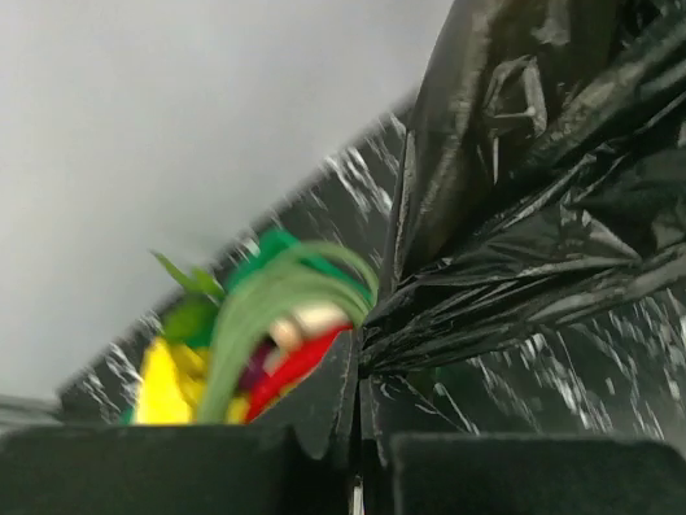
What's the depth of pixel (119, 162) in this frame? It's roughly 0.52 m from the lens.
Estimate the distance between the camera and pixel (39, 372). Roughly 0.67 m from the viewpoint.
Which is the closer of the two, pixel (199, 33) or pixel (180, 206)? Should be pixel (199, 33).
From where this photo was taken, how far away is pixel (114, 83)? About 0.47 m from the camera.
what is distance of pixel (16, 317) to the camera The camera is 0.59 m from pixel (16, 317).
